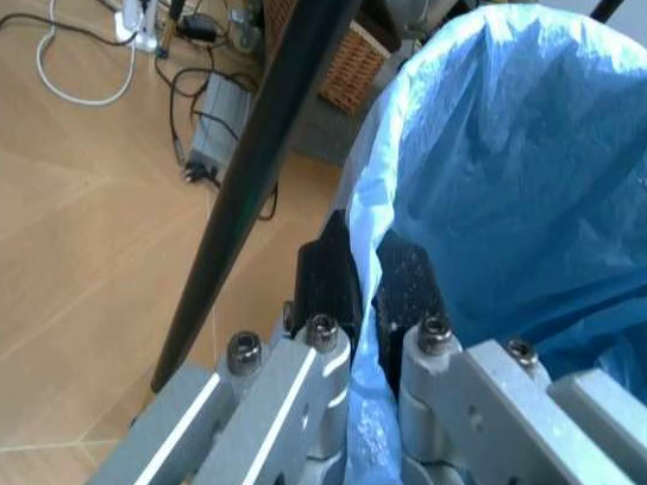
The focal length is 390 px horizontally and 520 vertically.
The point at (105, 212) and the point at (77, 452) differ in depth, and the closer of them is the point at (77, 452).
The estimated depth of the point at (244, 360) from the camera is 98 millimeters.
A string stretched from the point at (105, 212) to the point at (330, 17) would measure 609 millimeters.
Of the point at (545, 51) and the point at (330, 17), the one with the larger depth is the point at (330, 17).
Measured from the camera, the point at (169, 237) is 782 millimeters away.
